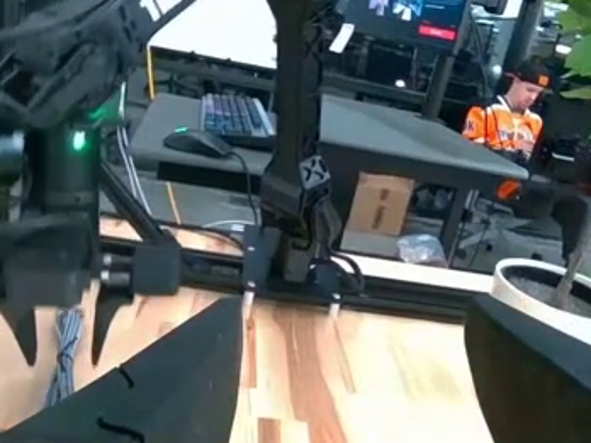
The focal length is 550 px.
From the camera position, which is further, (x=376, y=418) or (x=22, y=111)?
(x=376, y=418)

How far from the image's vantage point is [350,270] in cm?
72.2

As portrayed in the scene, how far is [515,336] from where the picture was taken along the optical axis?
3.28 inches

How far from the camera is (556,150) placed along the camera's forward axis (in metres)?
2.18

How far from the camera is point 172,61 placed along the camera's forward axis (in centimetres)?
307.4

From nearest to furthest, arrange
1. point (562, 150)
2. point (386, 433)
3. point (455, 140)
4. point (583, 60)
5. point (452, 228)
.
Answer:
1. point (583, 60)
2. point (386, 433)
3. point (455, 140)
4. point (562, 150)
5. point (452, 228)

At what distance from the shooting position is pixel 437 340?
656 millimetres

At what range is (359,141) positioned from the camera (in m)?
1.06

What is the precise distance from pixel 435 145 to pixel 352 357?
0.71 meters

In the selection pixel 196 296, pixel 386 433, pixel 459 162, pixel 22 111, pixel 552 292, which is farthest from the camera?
pixel 459 162

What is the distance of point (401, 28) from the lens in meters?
1.16

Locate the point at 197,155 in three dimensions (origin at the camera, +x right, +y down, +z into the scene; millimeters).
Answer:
(-172, -117, 984)

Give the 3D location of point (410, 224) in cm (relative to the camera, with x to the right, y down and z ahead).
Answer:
(71.9, 2.1, 343.8)

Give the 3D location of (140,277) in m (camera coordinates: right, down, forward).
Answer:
(-0.118, 0.043, 0.422)

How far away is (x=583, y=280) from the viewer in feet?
1.81

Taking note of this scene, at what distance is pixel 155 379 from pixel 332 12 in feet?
1.71

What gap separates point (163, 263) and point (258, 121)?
2.835 ft

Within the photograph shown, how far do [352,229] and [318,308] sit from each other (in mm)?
2709

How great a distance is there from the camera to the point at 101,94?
1.166 ft

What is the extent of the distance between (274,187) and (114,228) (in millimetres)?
254

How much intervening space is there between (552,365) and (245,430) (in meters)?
0.42

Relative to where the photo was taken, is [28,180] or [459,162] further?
[459,162]

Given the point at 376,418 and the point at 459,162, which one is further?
the point at 459,162
